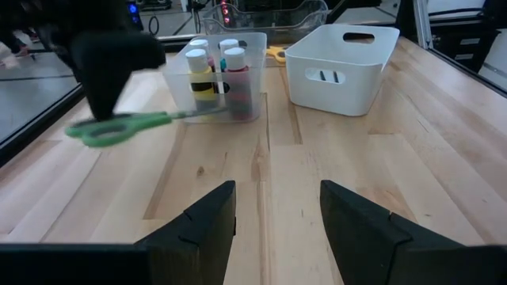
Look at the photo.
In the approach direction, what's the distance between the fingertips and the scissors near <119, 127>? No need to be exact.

13 cm

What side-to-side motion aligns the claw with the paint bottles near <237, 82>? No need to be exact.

4 cm left

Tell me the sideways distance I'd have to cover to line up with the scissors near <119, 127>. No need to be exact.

14 cm left

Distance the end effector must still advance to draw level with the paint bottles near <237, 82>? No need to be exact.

26 cm

